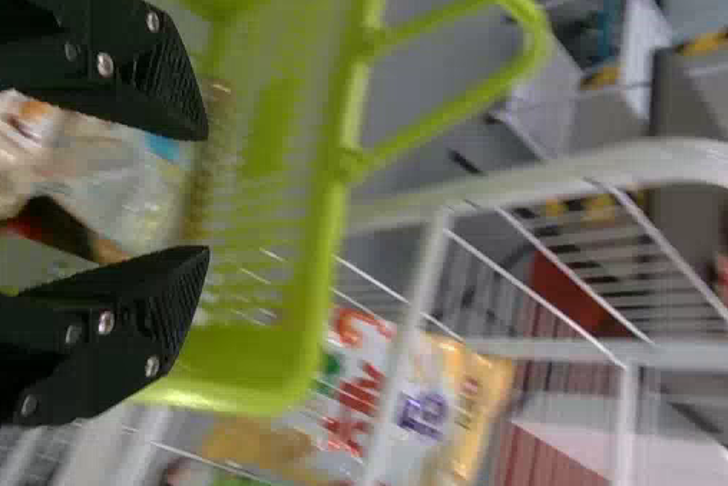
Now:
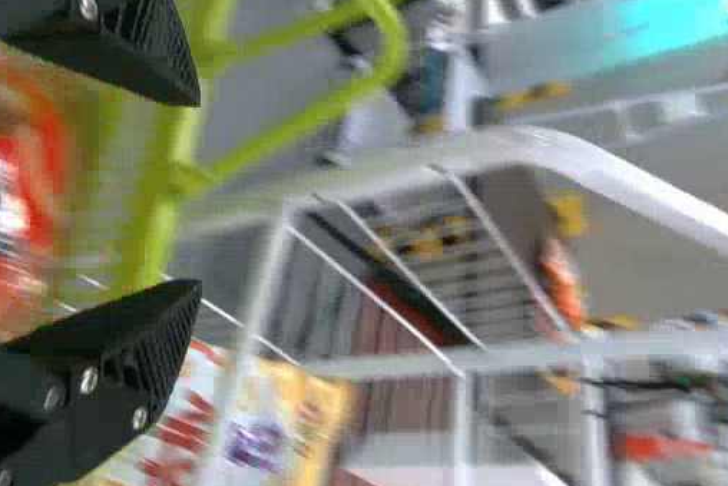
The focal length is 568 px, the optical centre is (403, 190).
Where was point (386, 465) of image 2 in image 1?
[550, 425]
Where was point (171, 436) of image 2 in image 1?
[347, 399]
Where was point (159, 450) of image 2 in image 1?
[337, 410]
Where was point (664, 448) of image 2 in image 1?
out of view
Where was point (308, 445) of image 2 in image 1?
[469, 416]
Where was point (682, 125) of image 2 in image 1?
out of view
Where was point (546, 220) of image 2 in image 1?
out of view
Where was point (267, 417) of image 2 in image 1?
[432, 389]
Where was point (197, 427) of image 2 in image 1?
[369, 393]
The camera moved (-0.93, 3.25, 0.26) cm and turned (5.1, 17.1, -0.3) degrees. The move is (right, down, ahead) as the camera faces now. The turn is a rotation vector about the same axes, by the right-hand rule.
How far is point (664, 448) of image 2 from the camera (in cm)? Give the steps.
Match in image 1: out of view, so can't triangulate
Depth ≈ 520.7 cm
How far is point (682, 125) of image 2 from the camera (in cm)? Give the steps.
Match in image 1: out of view, so can't triangulate
Depth ≈ 175.4 cm
